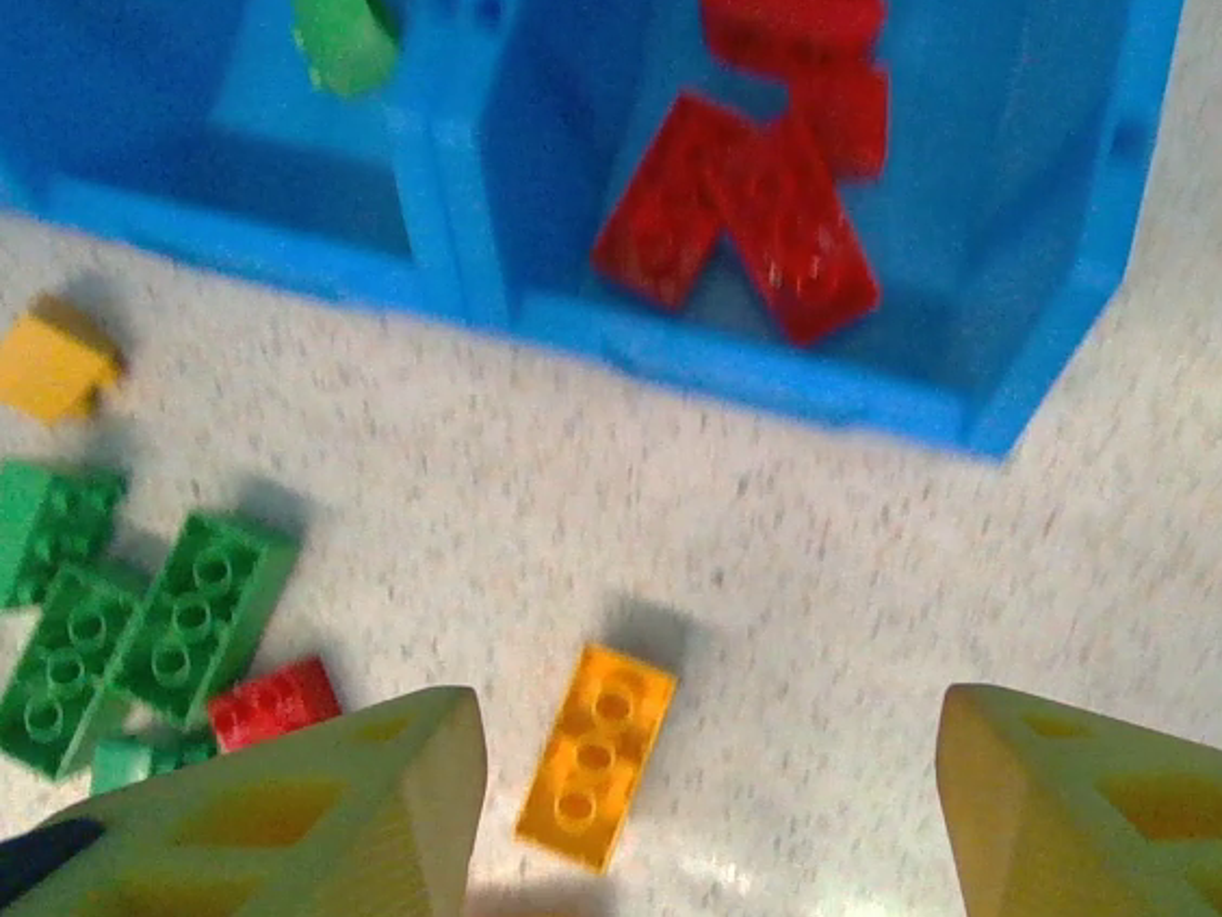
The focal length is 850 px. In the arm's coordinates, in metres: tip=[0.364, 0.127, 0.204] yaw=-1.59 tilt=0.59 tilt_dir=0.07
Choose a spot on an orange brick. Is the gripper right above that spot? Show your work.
Orange brick: at (596, 748)
Spot straight below the gripper: (741, 594)
Gap right in the image ≈ -0.045 m
Gap up in the image ≈ -0.045 m
Image right, in the arm's axes = (cos(yaw), sin(yaw)) = (cos(-1.59), sin(-1.59)) = (-0.019, -1.000)
Image up, in the arm's axes = (-sin(yaw), cos(yaw)) = (1.000, -0.019)
Move = gap right * image right + gap up * image up = -0.045 * (-0.019, -1.000) + (-0.045) * (1.000, -0.019) = (-0.044, 0.046) m
New position = tip + move = (0.364, 0.127) + (-0.044, 0.046) = (0.320, 0.173) m
Length of the move = sqrt((-0.044)^2 + 0.046^2) = 0.064 m
Lined up (within 0.02 m)? 0.064 >= 0.02, so no
